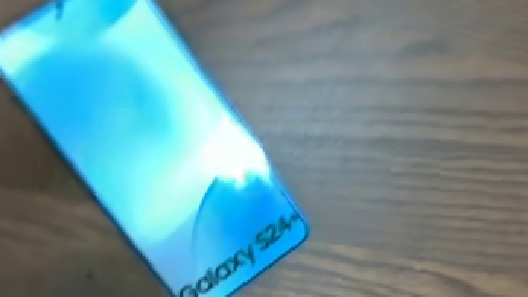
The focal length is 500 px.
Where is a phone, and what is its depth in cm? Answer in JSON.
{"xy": [96, 63], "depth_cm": 22.0}
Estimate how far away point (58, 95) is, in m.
0.22
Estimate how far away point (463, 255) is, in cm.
27.8
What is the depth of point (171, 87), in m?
0.23
